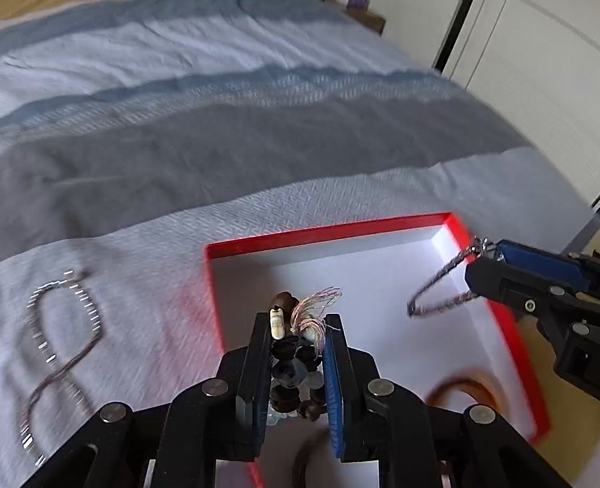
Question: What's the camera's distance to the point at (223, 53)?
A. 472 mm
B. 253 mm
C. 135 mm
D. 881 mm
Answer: A. 472 mm

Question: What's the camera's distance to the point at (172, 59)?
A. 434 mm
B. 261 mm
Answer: A. 434 mm

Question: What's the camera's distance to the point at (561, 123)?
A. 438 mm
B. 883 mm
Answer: B. 883 mm

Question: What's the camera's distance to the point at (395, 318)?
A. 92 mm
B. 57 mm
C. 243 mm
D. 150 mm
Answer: C. 243 mm

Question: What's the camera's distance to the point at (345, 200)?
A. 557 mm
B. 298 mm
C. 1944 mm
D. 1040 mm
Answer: B. 298 mm

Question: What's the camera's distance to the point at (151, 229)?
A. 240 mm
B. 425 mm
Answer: A. 240 mm

